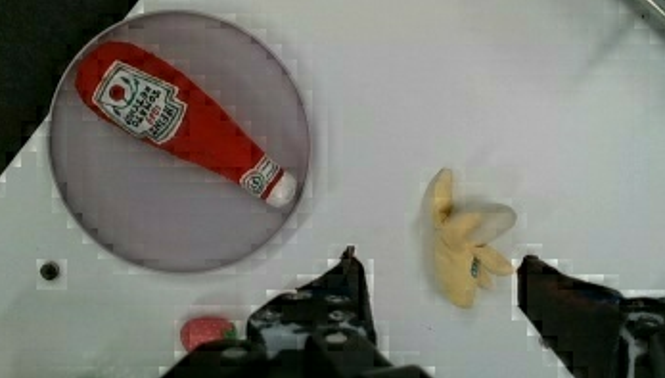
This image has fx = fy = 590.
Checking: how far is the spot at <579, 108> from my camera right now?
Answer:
0.60 m
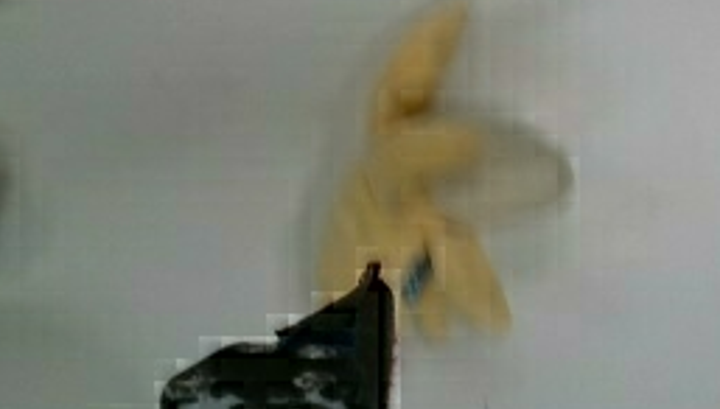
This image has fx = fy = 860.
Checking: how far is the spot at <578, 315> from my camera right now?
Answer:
0.32 m
